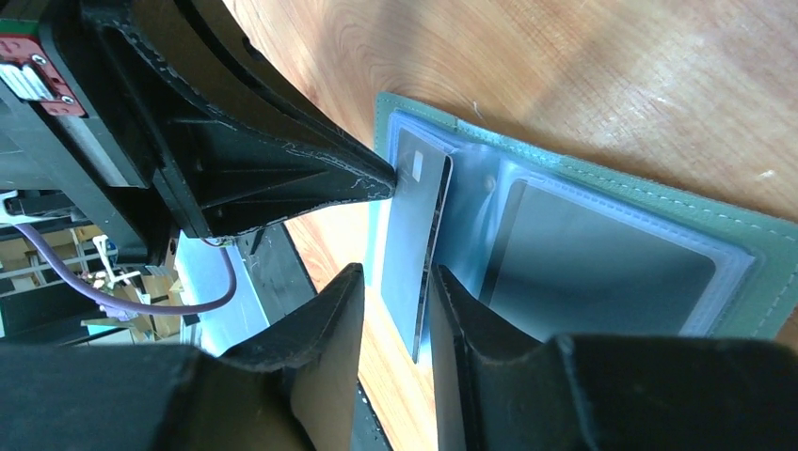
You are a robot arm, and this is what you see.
[INFO] the stitched grey-green folding card holder located at (x=758, y=309) side-to-side offset (centimetres): 9.0 right
[INFO] distance from camera to the stitched grey-green folding card holder located at (x=758, y=309) (centimetres): 9.2
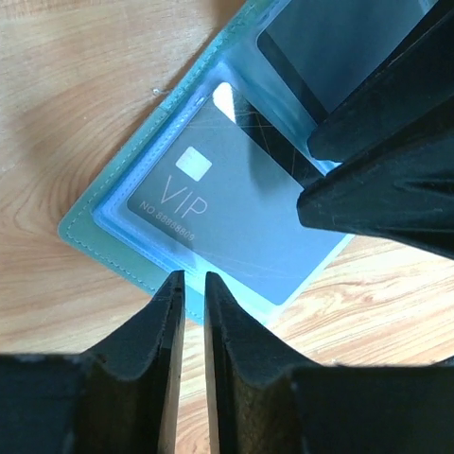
[INFO] the card holder located at (x=185, y=207) side-to-side offset (centimetres): 0.3 left
[INFO] distance from camera to the card holder located at (x=185, y=207) (centimetres): 15.0
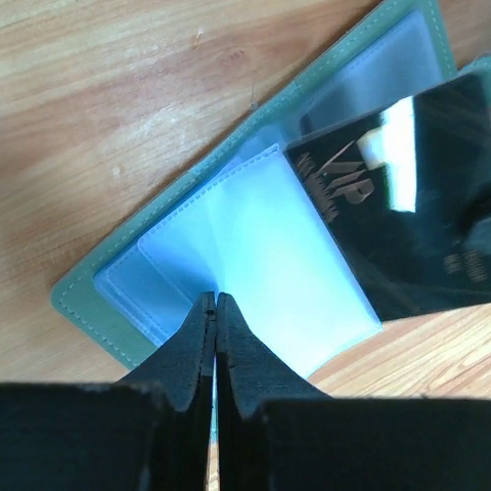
[INFO] the black card located at (x=393, y=171) side-to-side offset (centimetres): 5.4 right
[INFO] distance from camera to the black card located at (x=393, y=171) (centimetres): 13.4
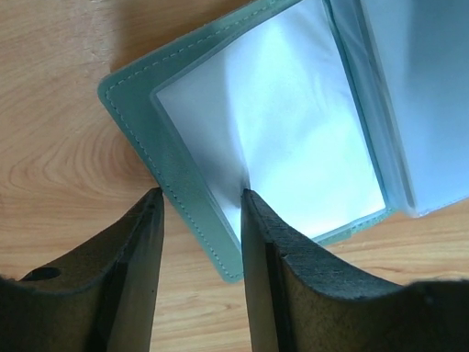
[INFO] the card holder located at (x=359, y=99) side-to-side offset (centimetres): 5.4 right
[INFO] distance from camera to the card holder located at (x=359, y=99) (centimetres): 13.7
